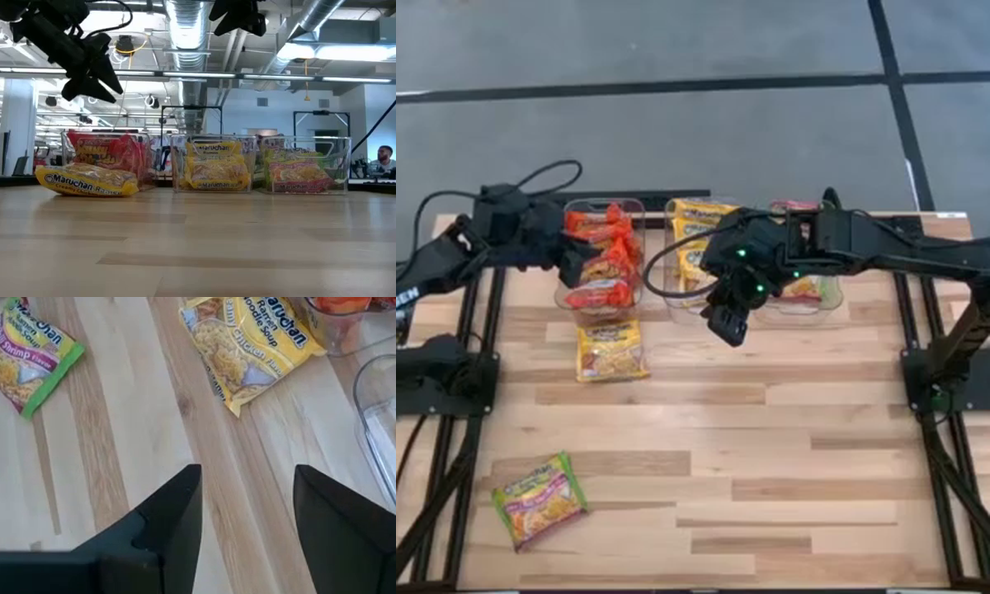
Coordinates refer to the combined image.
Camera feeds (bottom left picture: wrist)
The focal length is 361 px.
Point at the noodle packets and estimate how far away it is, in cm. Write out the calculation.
Pixel: (251, 331)
Edge pixels: (204, 364), (292, 306)
Size in the image = sqrt((292 - 204)^2 + (364 - 306)^2) = 105 px
Physical size ≈ 11.0 cm
Distance from the camera = focal length * physical size / size in the image = 361 * 11.0 / 105 = 37.8 cm
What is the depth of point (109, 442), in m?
0.429
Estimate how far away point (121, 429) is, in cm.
42.9
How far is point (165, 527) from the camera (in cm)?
6.7
